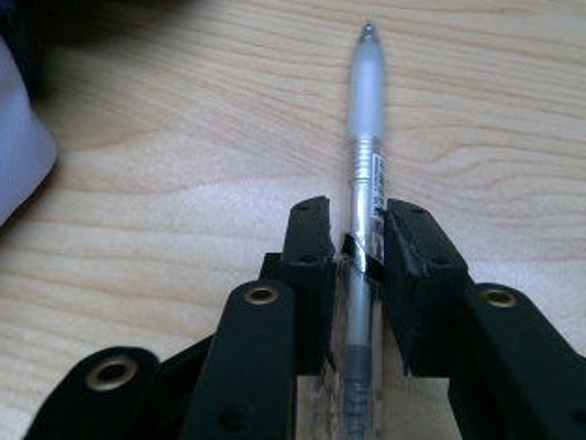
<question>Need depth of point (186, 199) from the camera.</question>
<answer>About 12.4cm</answer>
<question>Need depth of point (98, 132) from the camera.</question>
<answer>About 13.8cm</answer>
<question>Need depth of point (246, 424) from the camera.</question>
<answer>About 4.8cm</answer>
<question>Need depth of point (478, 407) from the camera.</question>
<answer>About 6.2cm</answer>
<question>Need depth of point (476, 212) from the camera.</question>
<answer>About 11.5cm</answer>
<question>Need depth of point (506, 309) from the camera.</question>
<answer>About 6.3cm</answer>
